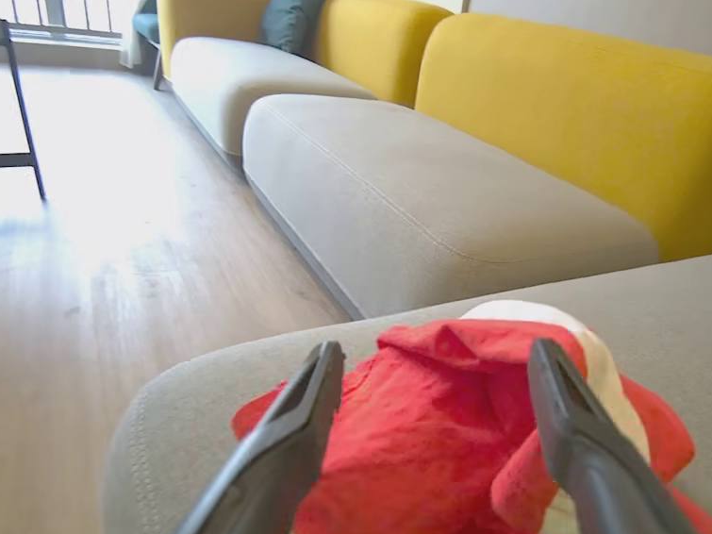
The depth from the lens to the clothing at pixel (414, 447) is 207 mm.
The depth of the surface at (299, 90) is 1581 mm.
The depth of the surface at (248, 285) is 1119 mm.
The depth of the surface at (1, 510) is 636 mm.
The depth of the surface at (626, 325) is 491 mm.
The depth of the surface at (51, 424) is 759 mm.
